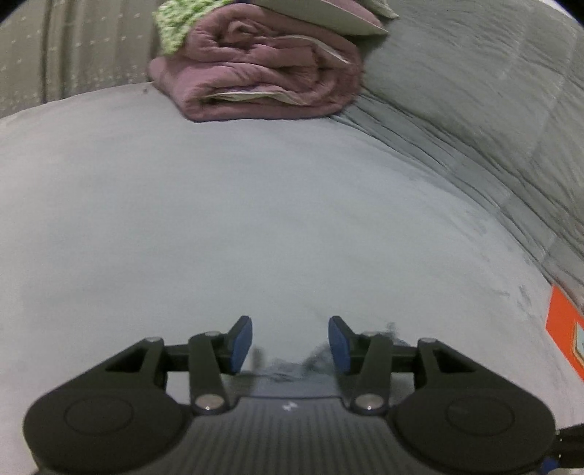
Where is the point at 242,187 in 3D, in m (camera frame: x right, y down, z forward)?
(-0.059, -0.087, 0.334)

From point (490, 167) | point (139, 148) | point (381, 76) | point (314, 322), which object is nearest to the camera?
point (314, 322)

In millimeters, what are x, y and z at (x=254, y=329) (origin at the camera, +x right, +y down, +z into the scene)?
(-26, 53, 194)

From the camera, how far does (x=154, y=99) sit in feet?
2.037

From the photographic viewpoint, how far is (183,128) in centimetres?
46.4

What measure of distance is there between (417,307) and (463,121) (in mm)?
501

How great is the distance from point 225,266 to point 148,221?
10.3 cm

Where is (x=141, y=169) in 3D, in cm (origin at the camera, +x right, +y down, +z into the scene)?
(-20.5, -12.0, 32.6)

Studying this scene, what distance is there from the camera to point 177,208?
278 mm

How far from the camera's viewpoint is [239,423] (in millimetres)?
54

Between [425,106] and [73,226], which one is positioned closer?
[73,226]

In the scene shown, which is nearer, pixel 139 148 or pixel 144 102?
pixel 139 148

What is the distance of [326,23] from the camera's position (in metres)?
0.503

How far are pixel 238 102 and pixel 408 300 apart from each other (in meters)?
0.544

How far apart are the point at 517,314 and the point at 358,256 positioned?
0.805 ft

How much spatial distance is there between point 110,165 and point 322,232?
0.318m

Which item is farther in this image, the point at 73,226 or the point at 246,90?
the point at 246,90

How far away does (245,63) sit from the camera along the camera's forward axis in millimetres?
497

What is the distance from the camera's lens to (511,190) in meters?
0.418

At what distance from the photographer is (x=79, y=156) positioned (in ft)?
1.078

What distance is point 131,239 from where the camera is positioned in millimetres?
230

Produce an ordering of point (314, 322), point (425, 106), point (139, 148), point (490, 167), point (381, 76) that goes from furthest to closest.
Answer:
point (381, 76)
point (425, 106)
point (490, 167)
point (139, 148)
point (314, 322)
